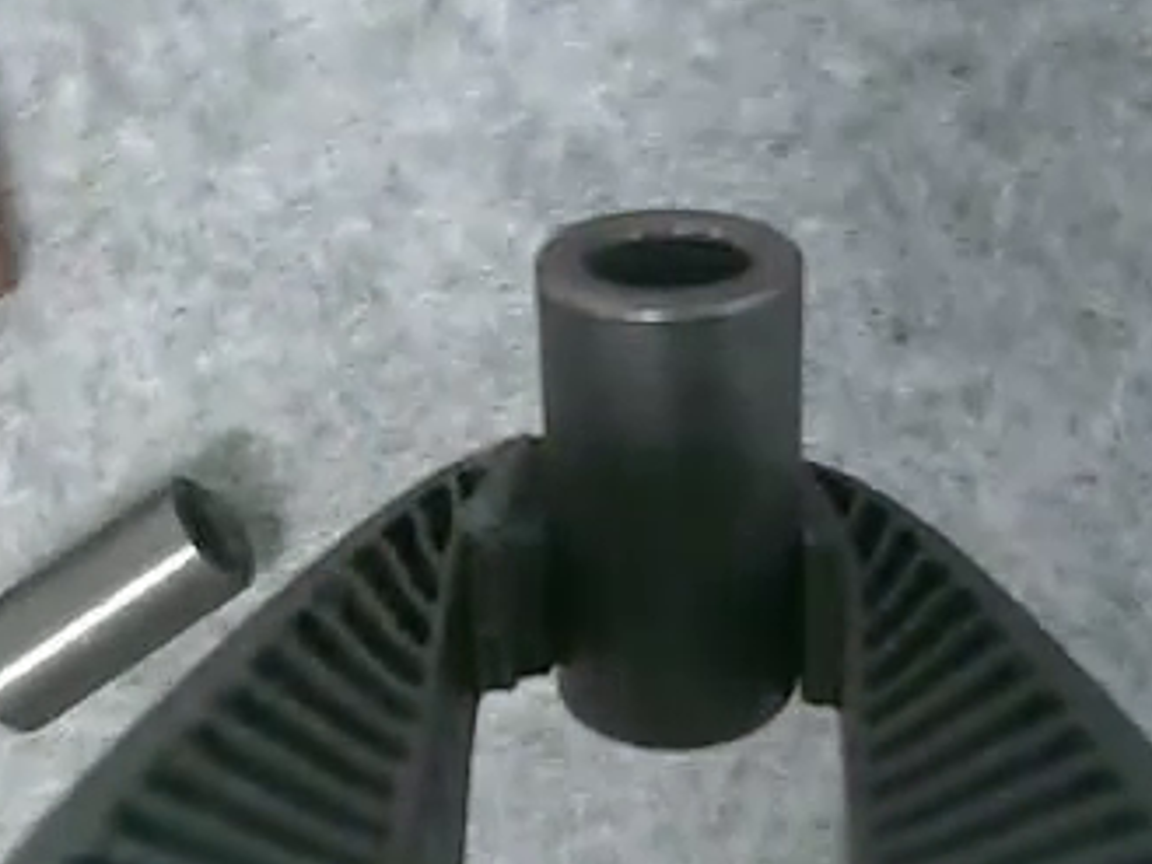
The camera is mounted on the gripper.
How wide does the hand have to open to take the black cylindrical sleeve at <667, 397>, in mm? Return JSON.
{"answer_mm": 19}
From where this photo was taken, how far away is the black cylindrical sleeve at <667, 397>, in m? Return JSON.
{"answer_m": 0.110}
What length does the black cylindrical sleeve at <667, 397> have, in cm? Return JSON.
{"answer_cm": 4.2}
